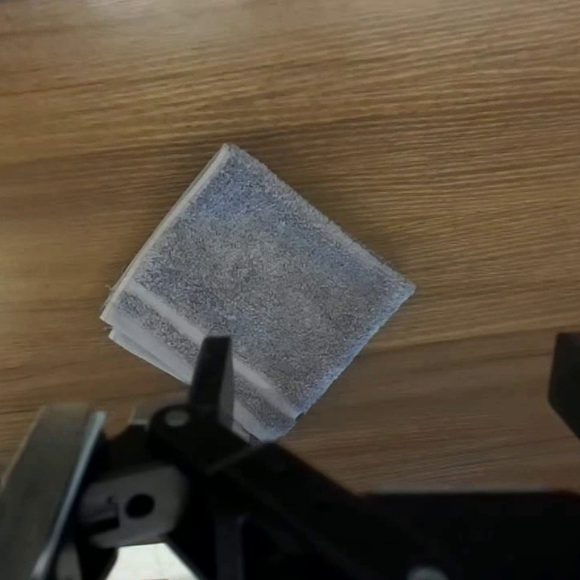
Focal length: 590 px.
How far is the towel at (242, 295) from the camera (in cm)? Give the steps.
Actual span ~ 17.5 cm
Edges: (157, 227), (339, 373)
Span in the image = sqrt((339 - 157)**2 + (373 - 227)**2) = 233 px
Depth = focal length * actual span / span in the image = 590 * 17.5 / 233 = 44.3 cm
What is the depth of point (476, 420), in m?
0.49
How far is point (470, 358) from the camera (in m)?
0.47
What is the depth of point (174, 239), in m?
0.42
